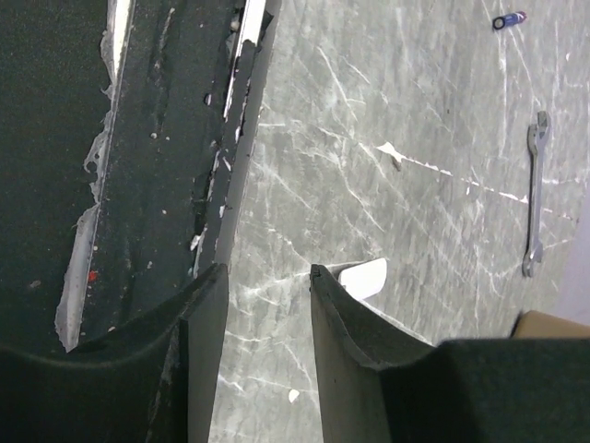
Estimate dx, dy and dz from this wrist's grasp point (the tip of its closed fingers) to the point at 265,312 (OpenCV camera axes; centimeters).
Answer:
(-0.6, 3.4, 8.3)

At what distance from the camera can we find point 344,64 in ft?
0.76

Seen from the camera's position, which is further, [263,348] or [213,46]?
[263,348]

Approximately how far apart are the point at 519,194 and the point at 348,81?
332 mm

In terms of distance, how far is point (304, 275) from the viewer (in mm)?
247

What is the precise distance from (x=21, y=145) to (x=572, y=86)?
61.7 cm

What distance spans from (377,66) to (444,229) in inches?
6.75

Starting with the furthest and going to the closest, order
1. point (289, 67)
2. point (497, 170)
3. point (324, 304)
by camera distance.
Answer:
1. point (497, 170)
2. point (289, 67)
3. point (324, 304)

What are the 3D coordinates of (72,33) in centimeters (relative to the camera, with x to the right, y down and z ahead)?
(-7.6, -6.4, 13.3)

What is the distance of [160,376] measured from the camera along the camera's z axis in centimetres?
6.8

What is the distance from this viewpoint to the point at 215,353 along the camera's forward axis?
12.0cm

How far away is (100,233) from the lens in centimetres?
15.6

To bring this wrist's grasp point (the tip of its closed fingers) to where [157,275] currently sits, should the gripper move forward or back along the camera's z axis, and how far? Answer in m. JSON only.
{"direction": "forward", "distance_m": 0.030}

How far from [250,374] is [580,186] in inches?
26.09

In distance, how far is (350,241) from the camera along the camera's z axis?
271mm

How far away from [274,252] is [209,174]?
0.205 feet

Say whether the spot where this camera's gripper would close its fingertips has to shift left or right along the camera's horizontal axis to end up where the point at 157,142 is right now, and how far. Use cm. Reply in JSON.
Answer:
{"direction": "left", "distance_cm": 4.7}

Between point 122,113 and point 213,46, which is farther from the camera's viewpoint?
point 213,46

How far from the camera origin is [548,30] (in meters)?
0.43

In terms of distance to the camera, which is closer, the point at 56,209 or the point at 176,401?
the point at 176,401

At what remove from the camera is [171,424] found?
0.242 ft

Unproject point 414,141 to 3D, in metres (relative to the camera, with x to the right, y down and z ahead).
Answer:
(0.088, -0.059, 0.299)

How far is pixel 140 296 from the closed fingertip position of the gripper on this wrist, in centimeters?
6.5

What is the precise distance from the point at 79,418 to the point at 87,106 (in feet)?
0.41

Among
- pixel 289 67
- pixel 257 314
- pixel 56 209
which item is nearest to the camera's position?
pixel 56 209

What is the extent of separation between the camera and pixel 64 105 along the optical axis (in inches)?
5.34

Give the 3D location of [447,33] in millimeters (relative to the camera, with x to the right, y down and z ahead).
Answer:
(113, -139, 299)
